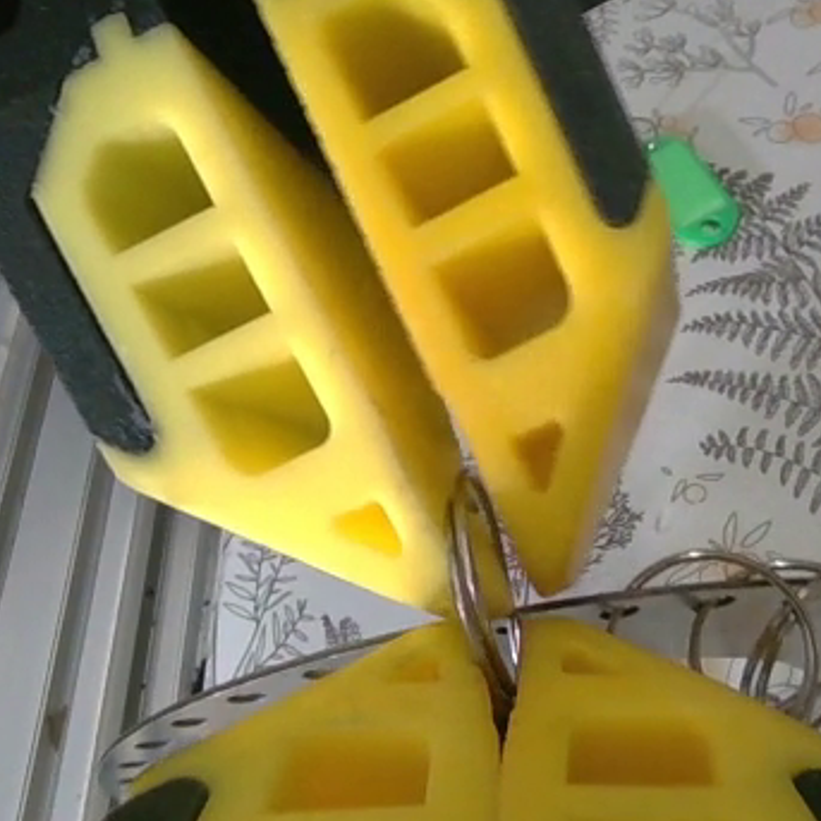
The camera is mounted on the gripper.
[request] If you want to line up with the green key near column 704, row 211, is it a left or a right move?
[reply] Right.
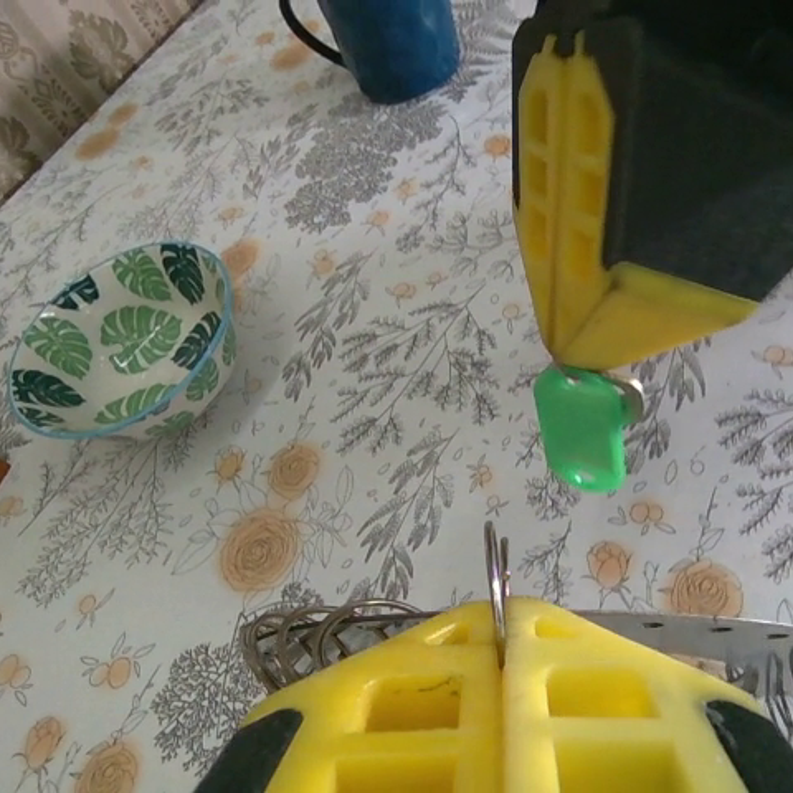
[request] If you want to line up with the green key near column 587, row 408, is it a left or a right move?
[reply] Right.
